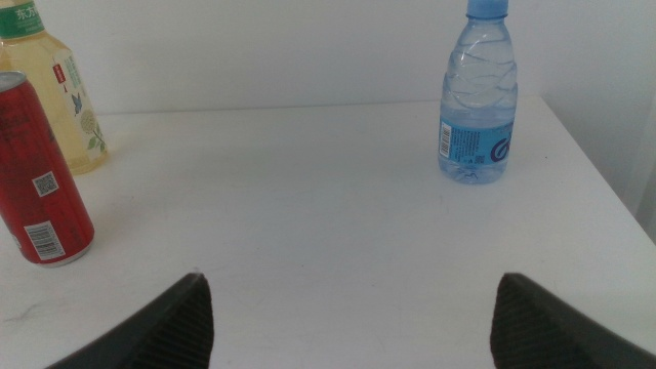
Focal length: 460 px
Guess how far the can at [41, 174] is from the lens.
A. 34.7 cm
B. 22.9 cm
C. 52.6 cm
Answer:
A. 34.7 cm
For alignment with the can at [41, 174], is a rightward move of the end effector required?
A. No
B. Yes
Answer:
A. No
